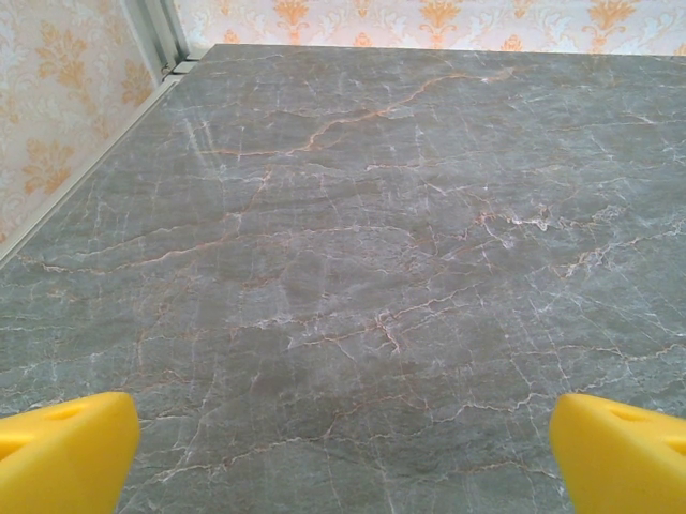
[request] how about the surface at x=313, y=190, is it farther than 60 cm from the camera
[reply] no
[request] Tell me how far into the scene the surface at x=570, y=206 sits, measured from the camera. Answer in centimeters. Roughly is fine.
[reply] 24 cm
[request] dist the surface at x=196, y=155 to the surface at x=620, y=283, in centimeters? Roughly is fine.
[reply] 27 cm
